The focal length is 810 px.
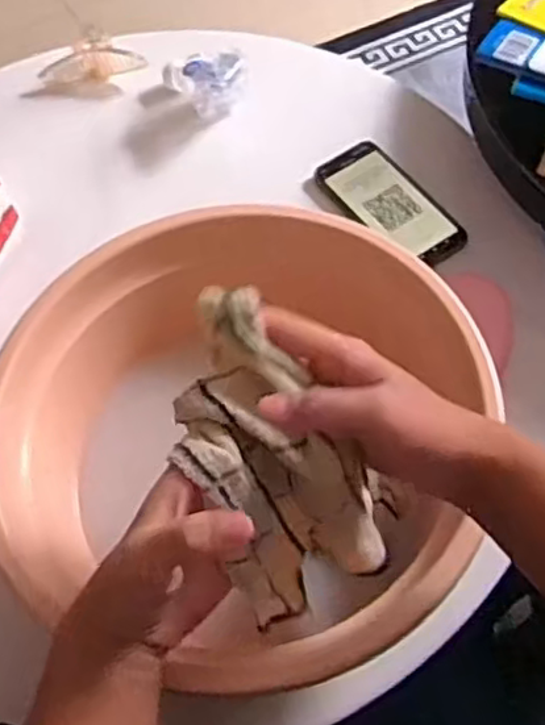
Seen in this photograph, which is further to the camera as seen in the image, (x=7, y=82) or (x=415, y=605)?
(x=7, y=82)

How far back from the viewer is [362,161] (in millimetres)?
840

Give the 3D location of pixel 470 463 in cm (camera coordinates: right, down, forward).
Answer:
(10.3, 5.2, 42.4)

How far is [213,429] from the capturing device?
1.517ft

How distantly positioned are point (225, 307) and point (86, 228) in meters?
0.43

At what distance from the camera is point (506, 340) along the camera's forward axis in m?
0.73

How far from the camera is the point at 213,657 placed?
0.53 metres

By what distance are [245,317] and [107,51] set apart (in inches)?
23.91

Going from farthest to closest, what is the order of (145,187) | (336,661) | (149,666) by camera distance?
(145,187) → (336,661) → (149,666)

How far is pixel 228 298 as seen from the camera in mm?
462

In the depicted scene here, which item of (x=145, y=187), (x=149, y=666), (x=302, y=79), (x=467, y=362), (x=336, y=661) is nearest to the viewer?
(x=149, y=666)

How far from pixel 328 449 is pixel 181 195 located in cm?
47.1

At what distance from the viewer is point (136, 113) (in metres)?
0.92

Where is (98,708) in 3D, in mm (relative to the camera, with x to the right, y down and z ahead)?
(-89, 177, 429)

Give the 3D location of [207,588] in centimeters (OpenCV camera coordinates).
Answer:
(-3.6, 12.6, 46.3)

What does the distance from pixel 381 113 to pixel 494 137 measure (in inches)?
6.37

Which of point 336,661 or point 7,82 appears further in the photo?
point 7,82

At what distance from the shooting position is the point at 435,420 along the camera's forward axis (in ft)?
1.38

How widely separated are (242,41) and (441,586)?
0.75 meters

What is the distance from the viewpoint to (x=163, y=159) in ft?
2.92

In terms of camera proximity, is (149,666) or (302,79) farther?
(302,79)

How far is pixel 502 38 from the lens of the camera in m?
0.69
